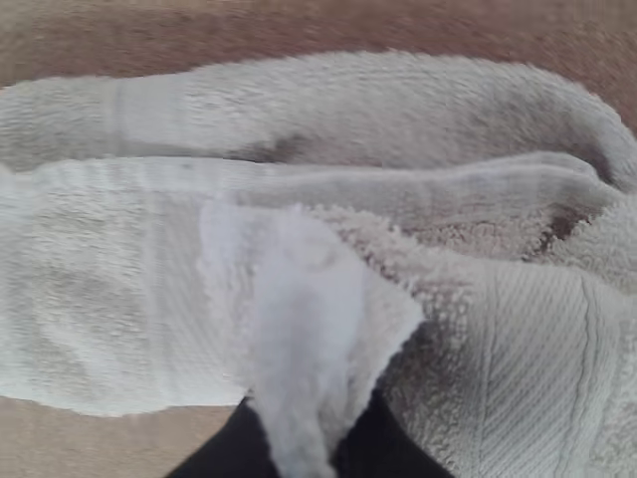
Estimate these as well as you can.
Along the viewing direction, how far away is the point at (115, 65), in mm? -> Approximately 141 mm
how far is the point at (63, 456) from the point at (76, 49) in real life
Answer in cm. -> Approximately 16.1 cm
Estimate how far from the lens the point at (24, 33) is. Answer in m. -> Approximately 0.140 m
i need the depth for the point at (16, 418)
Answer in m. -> Approximately 0.187 m
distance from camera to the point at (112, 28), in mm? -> Approximately 138 mm
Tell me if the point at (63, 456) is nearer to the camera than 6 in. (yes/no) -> No
